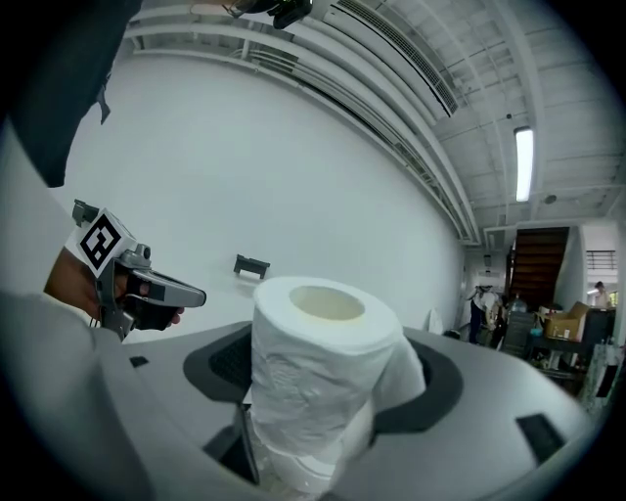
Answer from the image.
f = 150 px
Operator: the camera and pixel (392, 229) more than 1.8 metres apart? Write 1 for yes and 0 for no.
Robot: 0
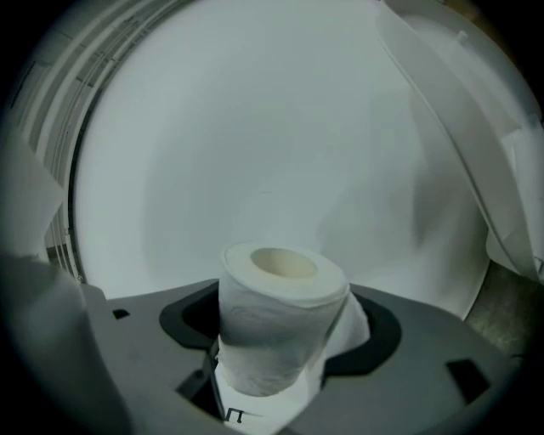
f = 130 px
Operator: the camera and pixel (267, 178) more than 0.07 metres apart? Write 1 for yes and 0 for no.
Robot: 1
